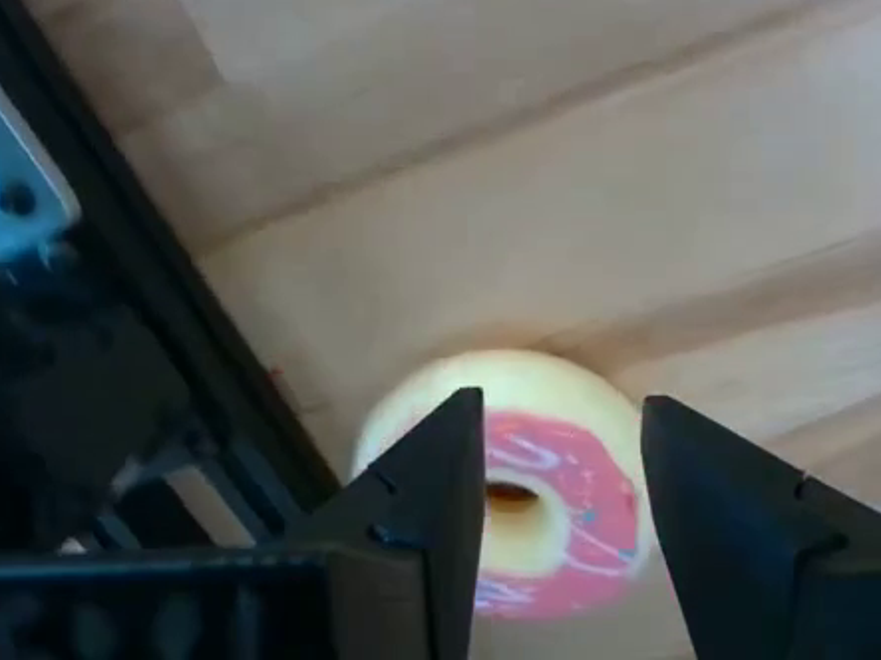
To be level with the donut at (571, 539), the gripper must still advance 0.039 meters.
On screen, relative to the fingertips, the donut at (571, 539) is lower.
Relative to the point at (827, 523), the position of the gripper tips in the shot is higher.
